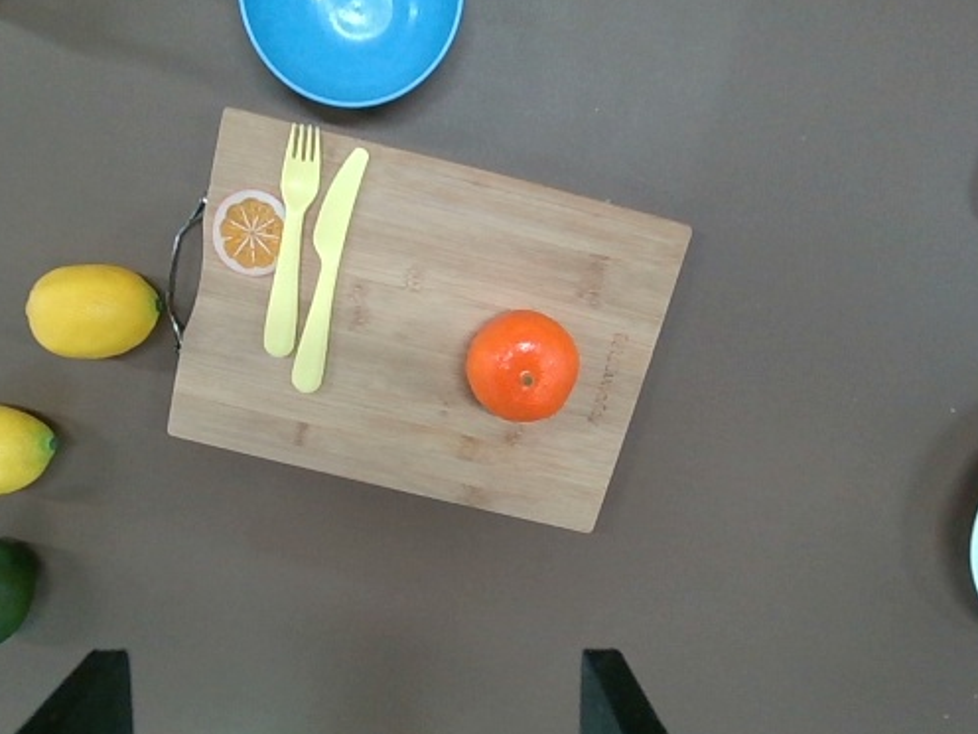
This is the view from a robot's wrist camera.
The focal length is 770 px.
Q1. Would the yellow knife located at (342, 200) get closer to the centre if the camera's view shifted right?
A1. No

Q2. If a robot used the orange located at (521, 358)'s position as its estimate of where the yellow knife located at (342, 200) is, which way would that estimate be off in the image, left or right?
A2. Right

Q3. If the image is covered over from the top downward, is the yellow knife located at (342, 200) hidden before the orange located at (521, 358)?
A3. Yes

